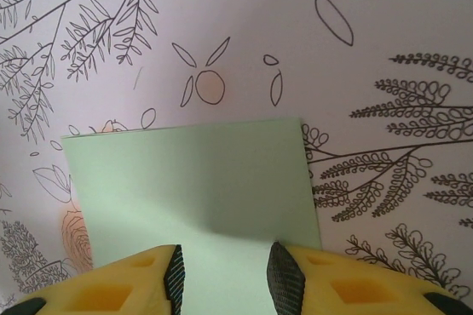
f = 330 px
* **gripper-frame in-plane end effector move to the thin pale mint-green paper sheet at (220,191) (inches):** left 0.1, up 0.6
